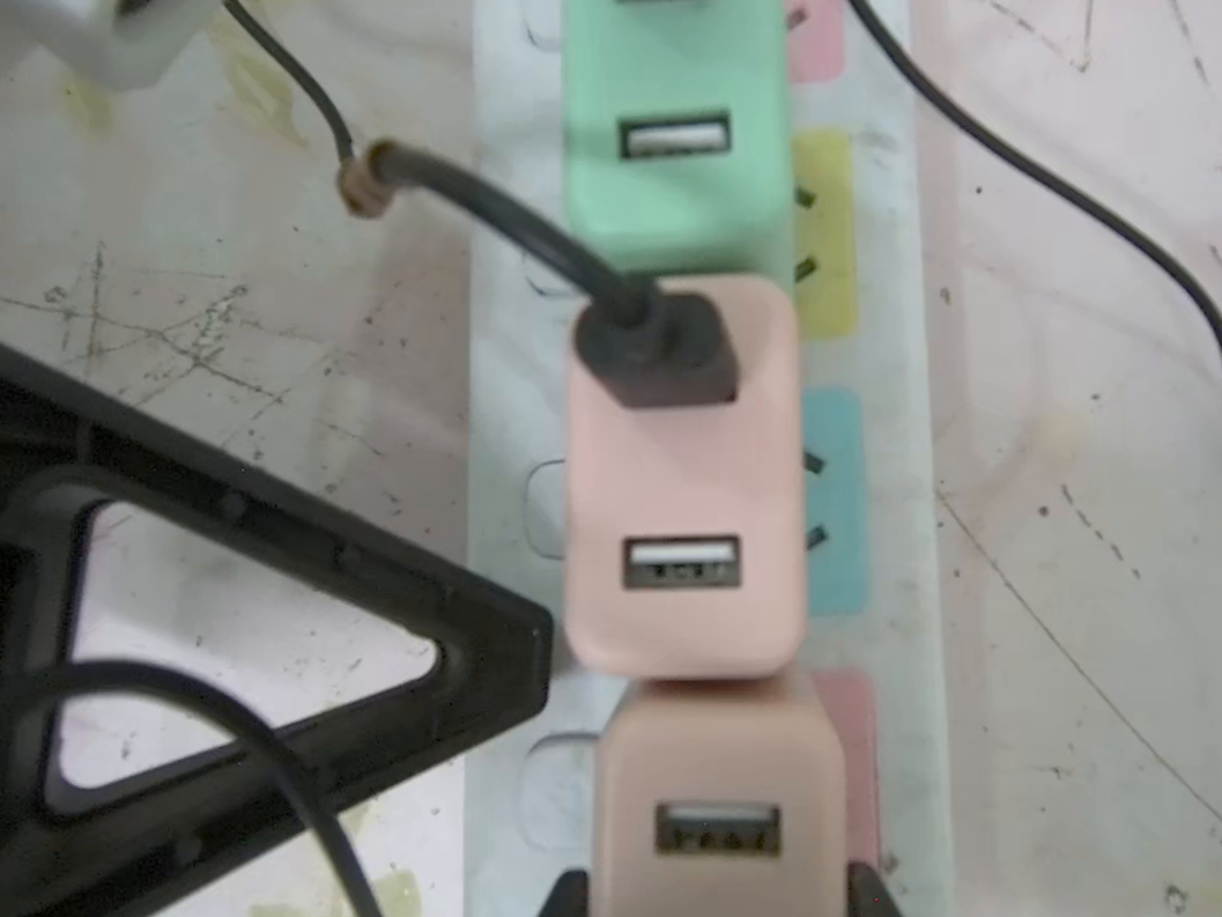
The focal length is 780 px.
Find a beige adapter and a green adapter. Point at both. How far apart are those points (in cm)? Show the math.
Beige adapter: at (721, 781), depth ≈ 7.9 cm
Green adapter: at (675, 67), depth ≈ 9.0 cm
Difference across the image ≈ 7.3 cm
Depth difference = 9.0 − 7.9 = 1.1 cm
Distance = √(difference across the image² + depth difference²) = √(7.3² + 1.1²) = 7.4 cm
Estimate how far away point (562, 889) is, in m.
0.09
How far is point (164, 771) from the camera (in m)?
0.09
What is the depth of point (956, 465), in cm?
15.4
